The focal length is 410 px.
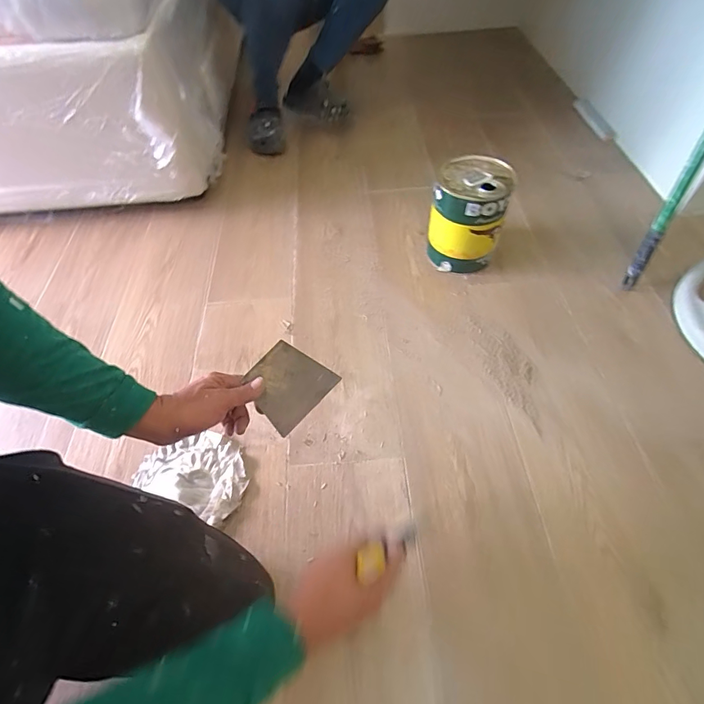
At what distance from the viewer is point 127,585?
0.432m

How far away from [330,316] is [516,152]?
33.03 inches

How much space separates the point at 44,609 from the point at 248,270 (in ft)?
2.598

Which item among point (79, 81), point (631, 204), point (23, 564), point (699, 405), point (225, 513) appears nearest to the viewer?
point (23, 564)

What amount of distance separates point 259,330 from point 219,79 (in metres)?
0.940

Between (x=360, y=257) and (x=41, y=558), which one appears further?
(x=360, y=257)

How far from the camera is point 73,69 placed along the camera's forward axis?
0.845m

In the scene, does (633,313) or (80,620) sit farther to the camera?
(633,313)

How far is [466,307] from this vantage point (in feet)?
2.966

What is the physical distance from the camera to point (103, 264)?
3.479ft

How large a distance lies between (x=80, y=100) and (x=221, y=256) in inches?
16.51

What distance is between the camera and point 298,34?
140.3cm

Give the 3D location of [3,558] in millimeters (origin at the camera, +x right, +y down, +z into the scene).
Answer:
(-322, 191, 381)

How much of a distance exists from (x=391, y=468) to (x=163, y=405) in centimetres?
39.8

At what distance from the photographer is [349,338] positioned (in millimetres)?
870

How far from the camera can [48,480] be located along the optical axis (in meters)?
0.432

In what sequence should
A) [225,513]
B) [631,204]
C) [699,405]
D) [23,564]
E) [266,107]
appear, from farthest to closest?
[266,107] → [631,204] → [699,405] → [225,513] → [23,564]

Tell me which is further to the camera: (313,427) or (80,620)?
(313,427)

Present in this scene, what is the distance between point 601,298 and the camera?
35.08 inches

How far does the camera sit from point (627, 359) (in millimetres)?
816

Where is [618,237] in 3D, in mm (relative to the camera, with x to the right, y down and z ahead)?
(629, -270, 973)

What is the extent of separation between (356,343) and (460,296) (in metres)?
0.265

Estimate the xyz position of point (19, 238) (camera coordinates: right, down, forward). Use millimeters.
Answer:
(-886, -302, 1103)
